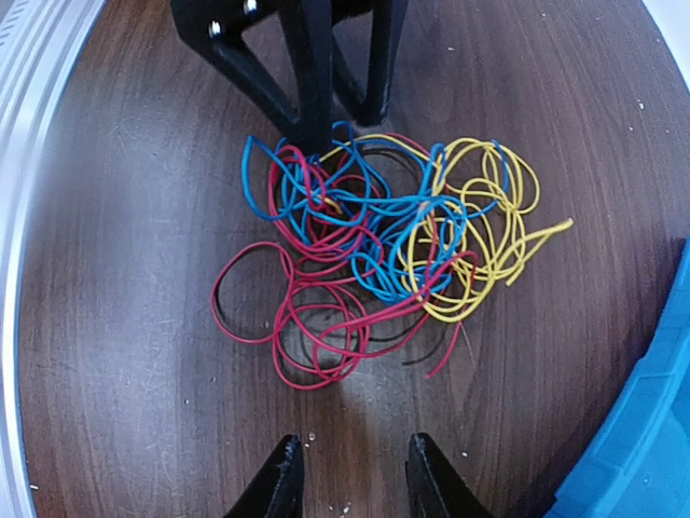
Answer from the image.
Question: is the surface at [224, 21] closer than 0.3 m to the camera
A. No
B. Yes
Answer: B

Question: the surface at [495, 68] vs the surface at [275, 326], which is further away
A. the surface at [275, 326]
B. the surface at [495, 68]
Answer: B

Question: Is the separation between the surface at [330, 234] and the camera under 0.1 m?
A. No
B. Yes
Answer: A

Question: What's the length of the vector from the surface at [275, 326] to the surface at [91, 331]?
A. 0.064 m
B. 0.108 m
Answer: B

Question: please estimate depth for the surface at [214, 453]
A. 0.361 m
B. 0.035 m
C. 0.076 m
D. 0.166 m
Answer: D

